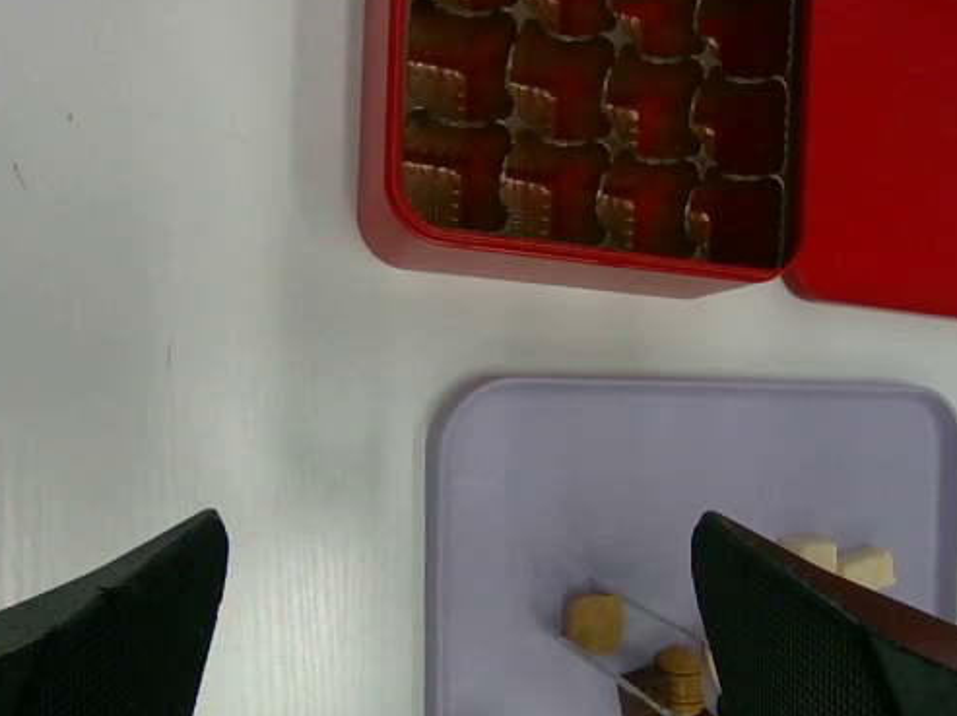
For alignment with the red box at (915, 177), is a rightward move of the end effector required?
yep

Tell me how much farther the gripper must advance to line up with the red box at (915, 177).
29.6 centimetres

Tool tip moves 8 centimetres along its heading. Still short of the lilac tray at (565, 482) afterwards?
yep

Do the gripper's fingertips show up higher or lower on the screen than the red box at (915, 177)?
lower

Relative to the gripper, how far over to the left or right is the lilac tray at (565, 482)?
right by 4.6 centimetres

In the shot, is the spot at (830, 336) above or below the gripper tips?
above

